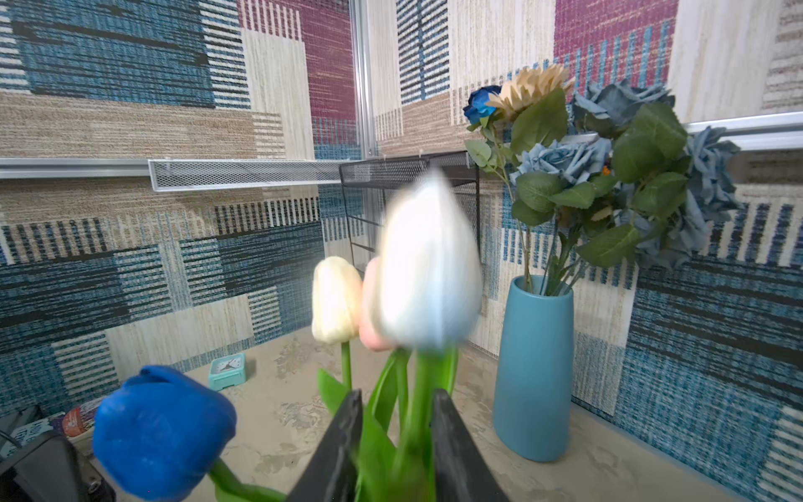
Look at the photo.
Prompt: Shifting my gaze from the blue tulip at x=165, y=429 to the cream tulip at x=336, y=299 in this shot, do my eyes move right or left?
Response: Right

Prompt: From the camera's view, which side of the gripper is the blue tulip at x=165, y=429 on, left or right?
Response: Left

